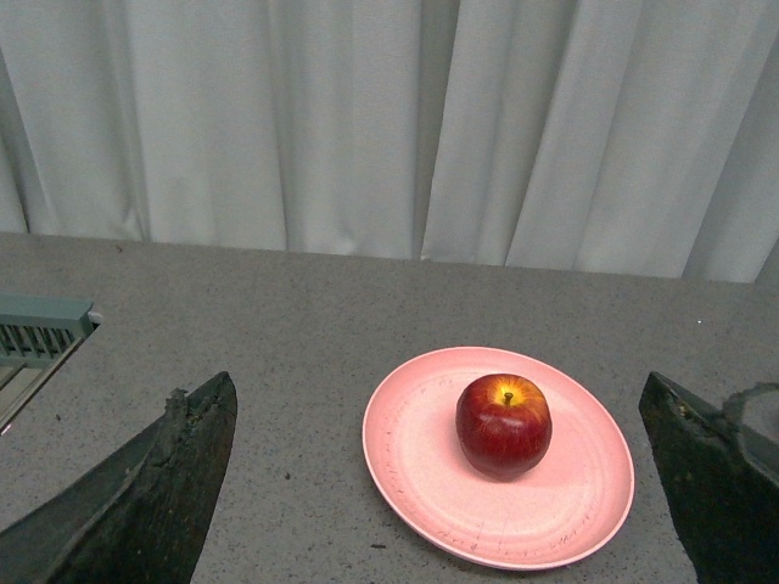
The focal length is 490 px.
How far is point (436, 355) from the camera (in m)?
0.495
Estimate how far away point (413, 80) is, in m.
0.584
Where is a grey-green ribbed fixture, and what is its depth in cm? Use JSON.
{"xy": [37, 335], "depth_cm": 58.0}
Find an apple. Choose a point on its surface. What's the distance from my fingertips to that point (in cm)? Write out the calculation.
Where the fingertips would meet: at (438, 387), depth: about 10.2 cm
Apple: at (505, 424), depth: about 36.7 cm
Forward = object depth - fingertip depth = 36.7 - 10.2 = 26.5 cm
Right of the fingertips: about 7.8 cm
Down from the fingertips: about 7.6 cm
Total distance = sqrt(forward^2 + right^2 + down^2) = sqrt(26.5^2 + 7.8^2 + 7.6^2) = 28.7 cm
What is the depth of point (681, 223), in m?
0.676
